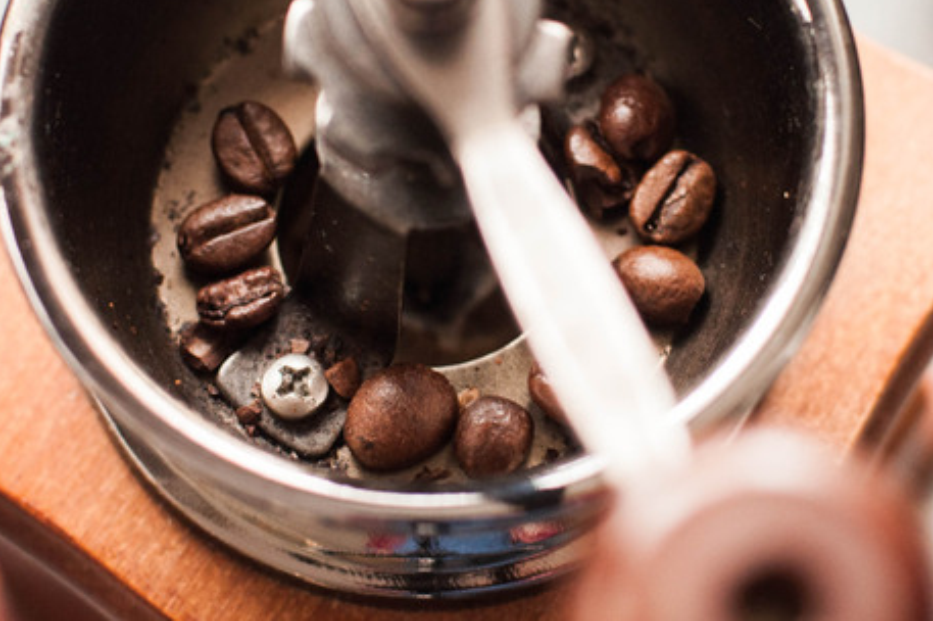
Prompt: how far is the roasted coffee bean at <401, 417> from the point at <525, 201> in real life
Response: 1.5 inches or so.

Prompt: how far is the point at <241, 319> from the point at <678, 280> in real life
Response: 1.6 inches or so.

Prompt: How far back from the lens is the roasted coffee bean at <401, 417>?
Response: I'd say 7.8 inches.

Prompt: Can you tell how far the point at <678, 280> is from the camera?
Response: It's 7.8 inches away.

